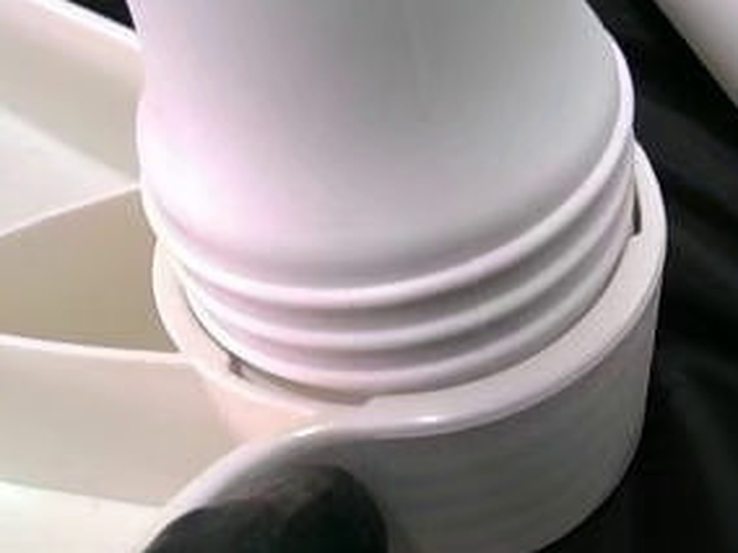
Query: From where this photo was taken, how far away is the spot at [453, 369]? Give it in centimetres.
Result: 9.1cm.
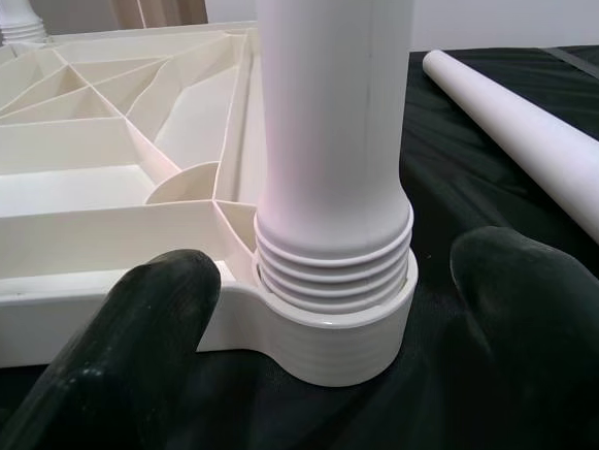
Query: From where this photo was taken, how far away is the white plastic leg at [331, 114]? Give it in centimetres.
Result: 8.0cm.
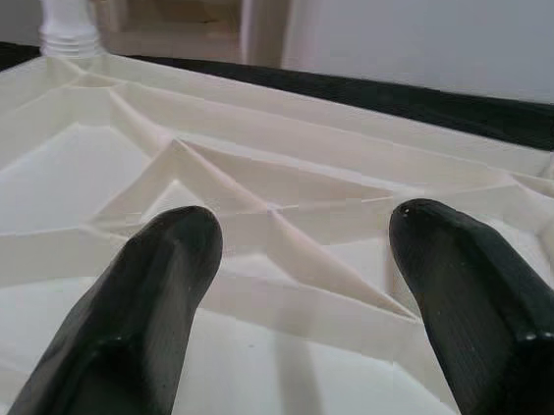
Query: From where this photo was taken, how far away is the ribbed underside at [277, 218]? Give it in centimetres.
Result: 22.4cm.
